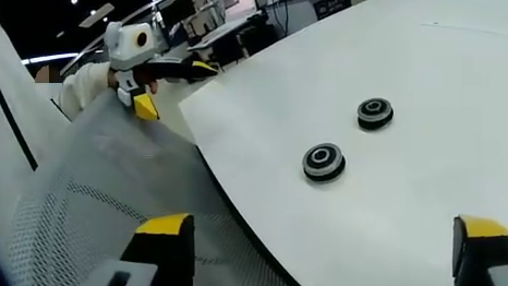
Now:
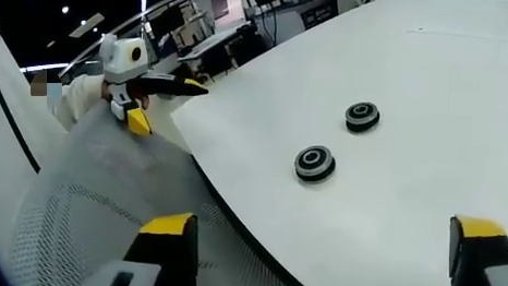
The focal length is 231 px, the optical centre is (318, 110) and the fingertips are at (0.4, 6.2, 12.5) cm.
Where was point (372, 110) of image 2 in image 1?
[385, 107]
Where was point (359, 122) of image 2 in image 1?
[371, 120]
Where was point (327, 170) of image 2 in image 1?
[337, 170]
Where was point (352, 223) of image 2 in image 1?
[361, 227]
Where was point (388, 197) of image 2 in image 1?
[400, 201]
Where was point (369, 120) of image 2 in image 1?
[382, 118]
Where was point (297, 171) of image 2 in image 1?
[304, 171]
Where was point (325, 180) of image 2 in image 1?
[334, 179]
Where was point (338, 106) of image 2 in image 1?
[351, 101]
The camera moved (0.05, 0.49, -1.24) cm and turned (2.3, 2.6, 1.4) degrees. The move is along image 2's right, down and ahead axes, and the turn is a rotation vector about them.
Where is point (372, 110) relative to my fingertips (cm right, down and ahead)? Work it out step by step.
In image 1: (385, 107)
Lens distortion: small
Corrected for the turn = (385, 107) rotated by (-2.3, -2.6, -1.4) degrees = (374, 115)
Shift in y = 115 - 110 = 5 px, too small to triangulate
Depth by eye ~ 28.6 cm
Right of the camera = (x - centre x) * depth / focal length = (372 - 318) * 28.6 / 231 = 6.7 cm
Down from the camera = (y - centre y) * depth / focal length = (110 - 110) * 28.6 / 231 = 0.0 cm
Offset = (right, down, depth) - fingertips = (6.7, 0.0, 28.6) - (0.4, 6.2, 12.5) = (6.3, -6.2, 16.1) cm
If I closed now, would that point be between the fingertips? no
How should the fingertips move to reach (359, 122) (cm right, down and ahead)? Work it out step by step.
In image 1: (371, 120)
Lens distortion: small
Corrected for the turn = (371, 120) rotated by (-2.3, -2.6, -1.4) degrees = (361, 128)
Shift in y = 128 - 122 = 6 px, too small to triangulate
Depth by eye ~ 27.8 cm
Right of the camera = (x - centre x) * depth / focal length = (359 - 318) * 27.8 / 231 = 4.9 cm
Down from the camera = (y - centre y) * depth / focal length = (122 - 110) * 27.8 / 231 = 1.4 cm
Offset = (right, down, depth) - fingertips = (4.9, 1.4, 27.8) - (0.4, 6.2, 12.5) = (4.5, -4.8, 15.3) cm
If I closed now, would that point be between the fingertips? no
